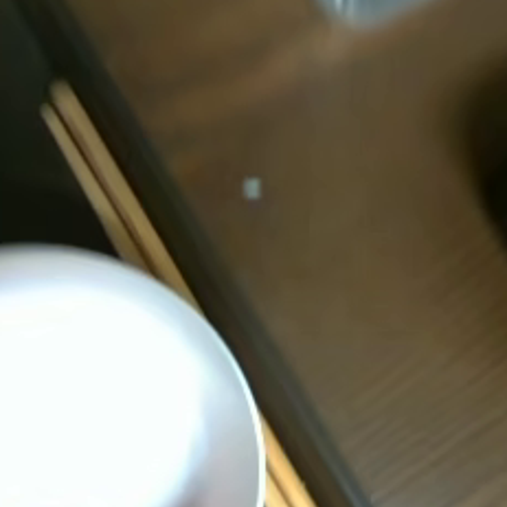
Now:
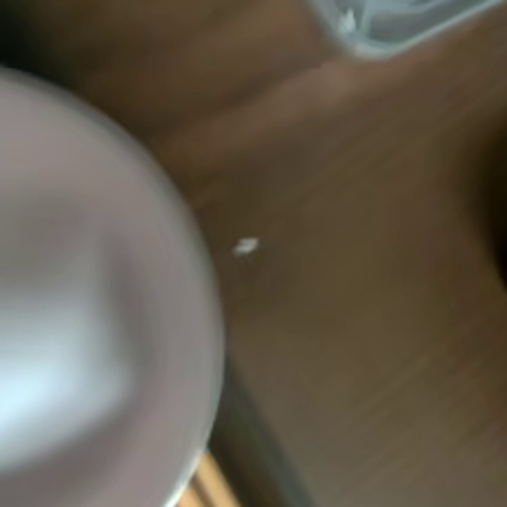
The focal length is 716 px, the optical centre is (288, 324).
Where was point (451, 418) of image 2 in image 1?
[441, 338]
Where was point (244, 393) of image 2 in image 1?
[254, 316]
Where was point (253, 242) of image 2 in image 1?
[257, 183]
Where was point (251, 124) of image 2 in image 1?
[255, 84]
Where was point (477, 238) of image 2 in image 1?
[462, 178]
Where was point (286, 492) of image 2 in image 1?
[293, 401]
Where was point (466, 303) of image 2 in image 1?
[453, 236]
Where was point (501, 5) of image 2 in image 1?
out of view
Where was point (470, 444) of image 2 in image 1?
[460, 361]
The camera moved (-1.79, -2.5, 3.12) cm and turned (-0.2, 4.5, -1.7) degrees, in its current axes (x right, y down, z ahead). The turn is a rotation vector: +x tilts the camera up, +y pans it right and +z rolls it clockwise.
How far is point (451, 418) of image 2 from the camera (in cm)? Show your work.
Same point in image 1: (441, 338)
Lens distortion: small
With the camera's turn undone = (441, 338) rotated by (0.2, -4.5, 1.7) degrees = (383, 339)
Disparity in y = 339 - 418 = -79 px
Pixels from centre = 339 - 324 = 15 px
Depth = (focal length × move down - pixels from centre × move ahead) / disparity = (716 × (-2.5) - 15 × 3.12) / (-79) = (-1790 - 46.8) / (-79) = -1836.8 / (-79) = 23.3 cm
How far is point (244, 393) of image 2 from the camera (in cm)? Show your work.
Same point in image 1: (254, 316)
Lens distortion: small
With the camera's turn undone = (254, 316) rotated by (0.2, -4.5, 1.7) degrees = (198, 312)
Disparity in y = 312 - 393 = -81 px
Pixels from centre = 312 - 324 = -12 px
Depth = (focal length × move down - pixels from centre × move ahead) / disparity = (716 × (-2.5) - (-12) × 3.12) / (-81) = (-1790 - (-37.44)) / (-81) = -1752.56 / (-81) = 21.6 cm
